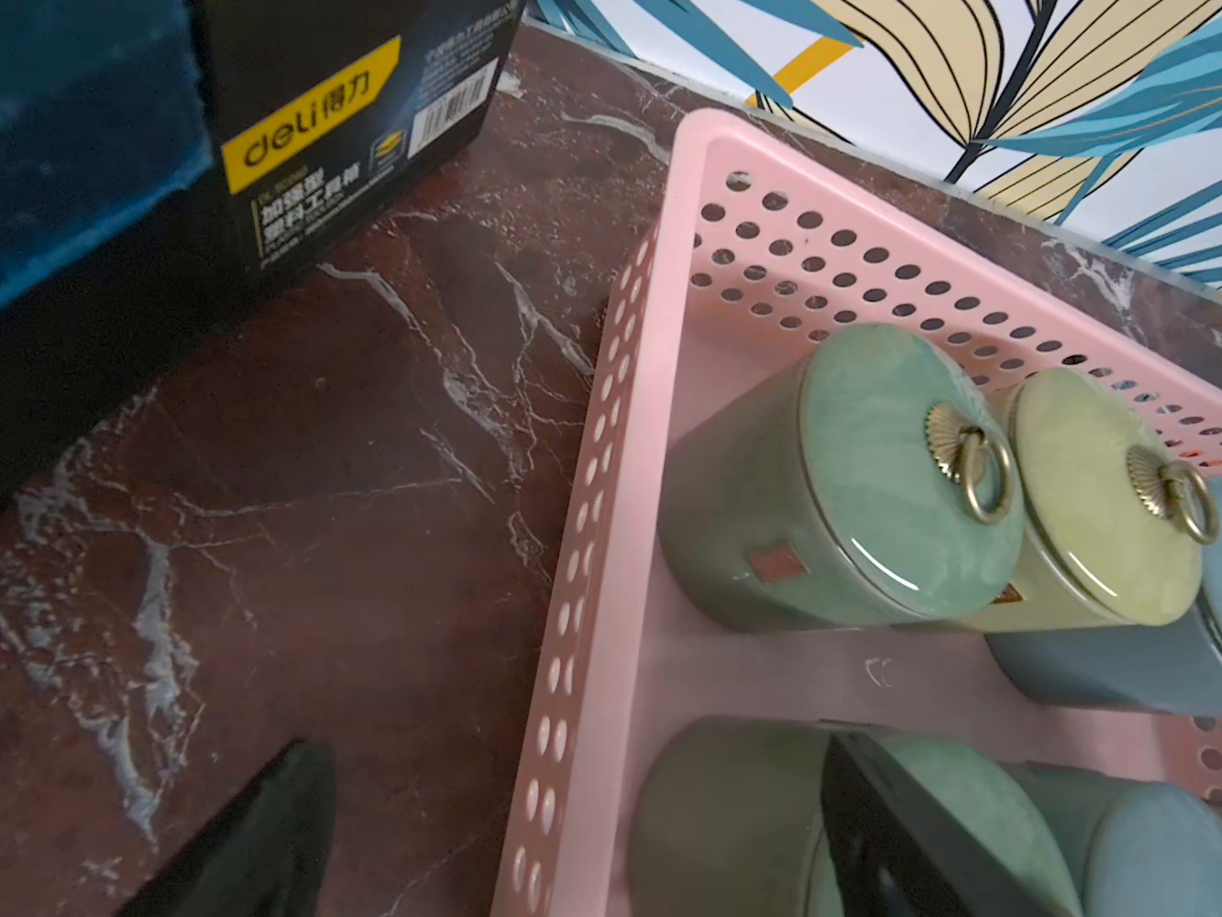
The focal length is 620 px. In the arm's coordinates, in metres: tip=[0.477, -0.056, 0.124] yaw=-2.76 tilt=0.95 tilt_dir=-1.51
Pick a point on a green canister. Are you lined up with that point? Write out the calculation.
Green canister: at (728, 818)
Where the gripper would land if lowered straight down: (434, 729)
Offset right in the image ≈ 0.067 m
Offset up in the image ≈ -0.018 m
Image right, in the arm's axes = (cos(yaw), sin(yaw)) = (cos(-2.76), sin(-2.76)) = (-0.928, -0.372)
Image up, in the arm's axes = (-sin(yaw), cos(yaw)) = (0.372, -0.928)
Move = offset right × image right + offset up × image up = 0.067 × (-0.928, -0.372) + (-0.018) × (0.372, -0.928) = (-0.069, -0.008) m
New position = tip + move = (0.477, -0.056) + (-0.069, -0.008) = (0.408, -0.064) m
Length of the move = √((-0.069)² + (-0.008)²) = 0.069 m
Lined up (within 0.02 m)? 0.069 ≥ 0.02, so no
